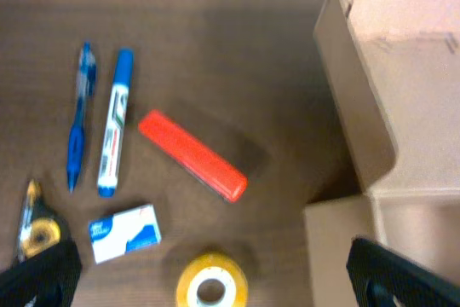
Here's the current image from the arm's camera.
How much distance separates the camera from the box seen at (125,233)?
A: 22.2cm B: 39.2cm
A
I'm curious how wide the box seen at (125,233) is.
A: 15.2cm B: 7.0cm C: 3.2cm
C
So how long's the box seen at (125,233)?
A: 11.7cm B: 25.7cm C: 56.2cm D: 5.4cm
D
